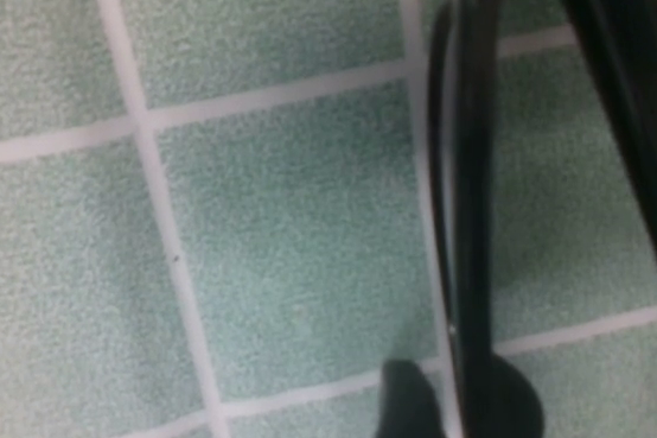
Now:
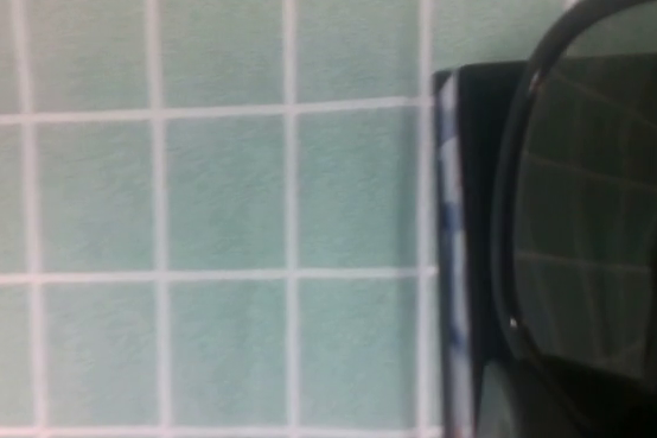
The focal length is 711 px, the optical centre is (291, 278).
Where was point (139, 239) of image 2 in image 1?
out of view
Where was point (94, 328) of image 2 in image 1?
out of view
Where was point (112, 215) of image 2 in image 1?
out of view
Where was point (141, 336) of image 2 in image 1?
out of view
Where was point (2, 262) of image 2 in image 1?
out of view
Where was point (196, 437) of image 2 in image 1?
out of view
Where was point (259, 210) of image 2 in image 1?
out of view
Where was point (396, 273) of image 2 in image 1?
out of view
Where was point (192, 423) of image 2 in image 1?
out of view
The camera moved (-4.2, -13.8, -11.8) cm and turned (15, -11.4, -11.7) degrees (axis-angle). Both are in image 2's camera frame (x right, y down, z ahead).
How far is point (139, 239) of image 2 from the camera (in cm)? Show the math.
Same point in image 1: out of view, so can't triangulate
Depth by eye ≈ 21.9 cm
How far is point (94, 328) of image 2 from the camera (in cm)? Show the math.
Same point in image 1: out of view, so can't triangulate
Depth by eye ≈ 22.3 cm
